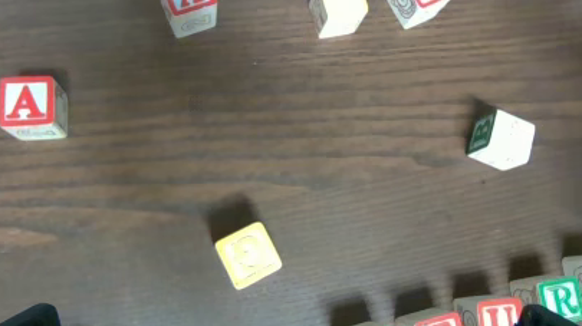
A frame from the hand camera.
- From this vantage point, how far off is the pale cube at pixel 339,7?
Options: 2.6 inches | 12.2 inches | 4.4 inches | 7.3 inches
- 12.2 inches
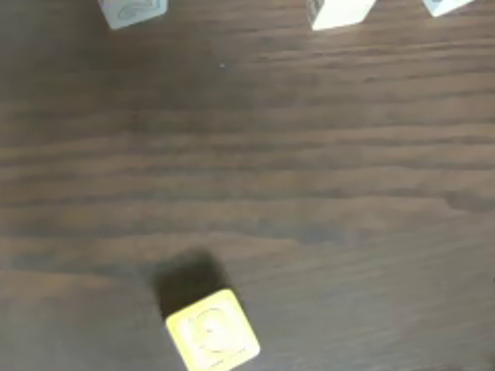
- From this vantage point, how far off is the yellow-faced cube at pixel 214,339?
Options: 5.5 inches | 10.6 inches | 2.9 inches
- 10.6 inches
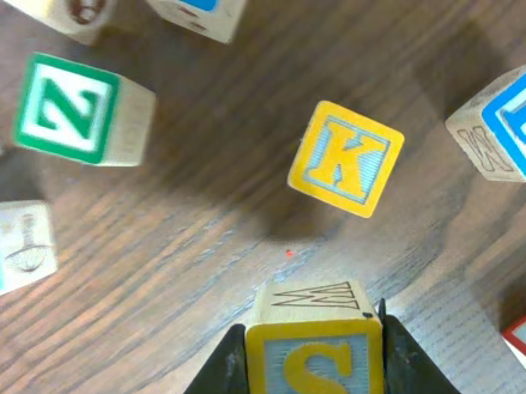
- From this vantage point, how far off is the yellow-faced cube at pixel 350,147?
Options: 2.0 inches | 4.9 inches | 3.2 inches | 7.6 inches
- 4.9 inches
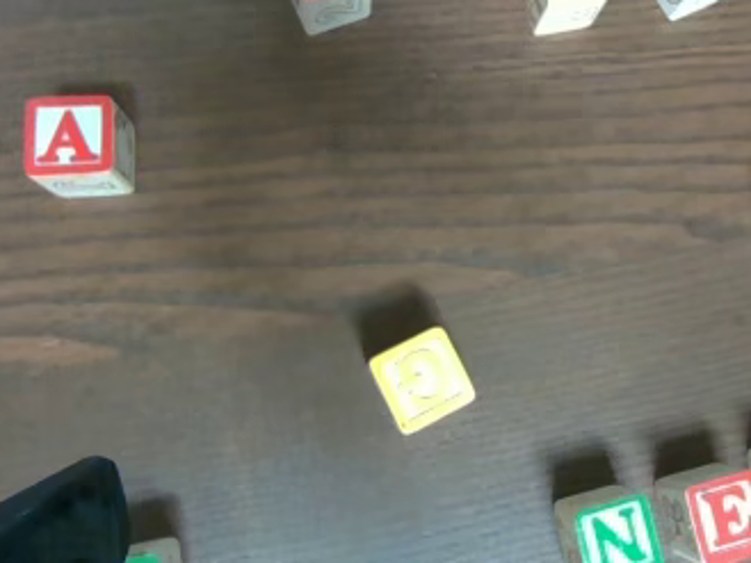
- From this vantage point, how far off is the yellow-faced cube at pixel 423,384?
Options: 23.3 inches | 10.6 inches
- 10.6 inches
